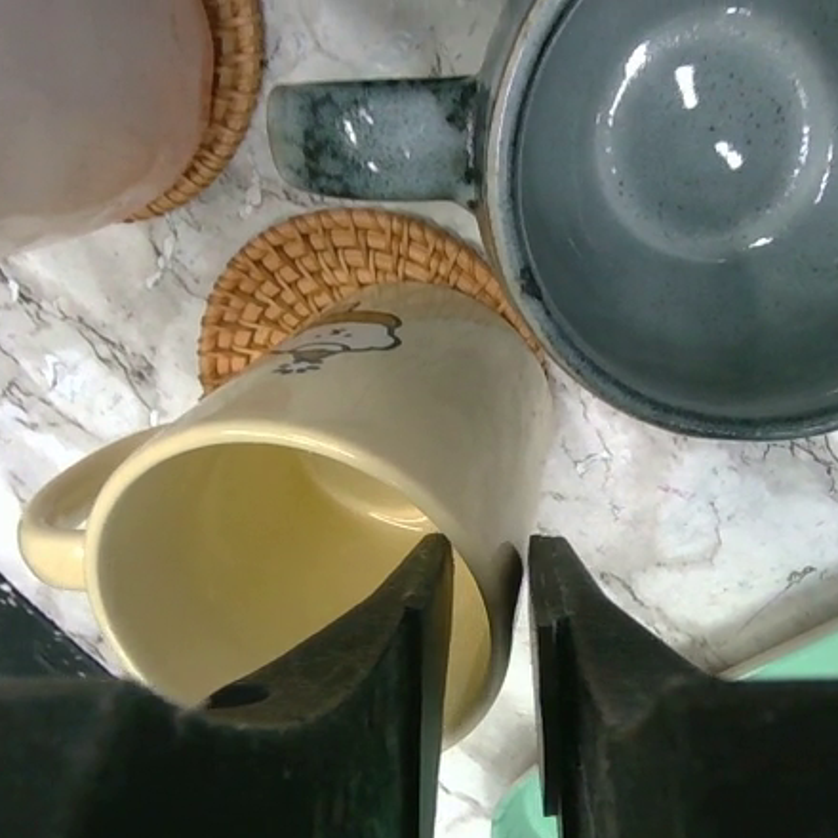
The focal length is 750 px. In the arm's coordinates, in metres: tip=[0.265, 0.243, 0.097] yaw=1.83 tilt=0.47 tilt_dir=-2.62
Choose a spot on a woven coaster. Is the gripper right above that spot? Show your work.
Woven coaster: pixel (299, 269)
Spot straight below the gripper: (491, 546)
Gap right in the picture ≈ -0.065 m
Gap up in the picture ≈ 0.039 m
Picture right, in the arm's axes = (cos(yaw), sin(yaw)) = (cos(1.83), sin(1.83)) = (-0.256, 0.967)
Picture up, in the arm's axes = (-sin(yaw), cos(yaw)) = (-0.967, -0.256)
Move = gap right * picture right + gap up * picture up = -0.065 * (-0.256, 0.967) + 0.039 * (-0.967, -0.256) = (-0.021, -0.073) m
Goal = tip + move = (0.265, 0.243) + (-0.021, -0.073) = (0.244, 0.170) m
Distance to move = sqrt((-0.021)^2 + (-0.073)^2) = 0.076 m
Lined up (within 0.02 m)? 0.076 >= 0.02, so no
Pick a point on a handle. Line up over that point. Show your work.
Handle: pixel (366, 138)
Spot straight below the gripper: (491, 546)
Gap right in the picture ≈ -0.016 m
Gap up in the picture ≈ 0.075 m
Picture right, in the arm's axes = (cos(yaw), sin(yaw)) = (cos(1.83), sin(1.83)) = (-0.256, 0.967)
Picture up, in the arm's axes = (-sin(yaw), cos(yaw)) = (-0.967, -0.256)
Move = gap right * picture right + gap up * picture up = -0.016 * (-0.256, 0.967) + 0.075 * (-0.967, -0.256) = (-0.068, -0.035) m
Goal = tip + move = (0.265, 0.243) + (-0.068, -0.035) = (0.197, 0.208) m
Distance to move = sqrt((-0.068)^2 + (-0.035)^2) = 0.076 m
Lined up before the move (within 0.02 m)? 0.076 >= 0.02, so no
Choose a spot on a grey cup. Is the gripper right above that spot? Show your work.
Grey cup: pixel (760, 208)
Spot straight below the gripper: (491, 546)
Gap right in the picture ≈ 0.056 m
Gap up in the picture ≈ 0.058 m
Picture right, in the arm's axes = (cos(yaw), sin(yaw)) = (cos(1.83), sin(1.83)) = (-0.256, 0.967)
Picture up, in the arm's axes = (-sin(yaw), cos(yaw)) = (-0.967, -0.256)
Move = gap right * picture right + gap up * picture up = 0.056 * (-0.256, 0.967) + 0.058 * (-0.967, -0.256) = (-0.070, 0.039) m
Goal = tip + move = (0.265, 0.243) + (-0.070, 0.039) = (0.195, 0.282) m
Distance to move = sqrt((-0.070)^2 + 0.039^2) = 0.080 m
Lined up (within 0.02 m)? 0.080 >= 0.02, so no
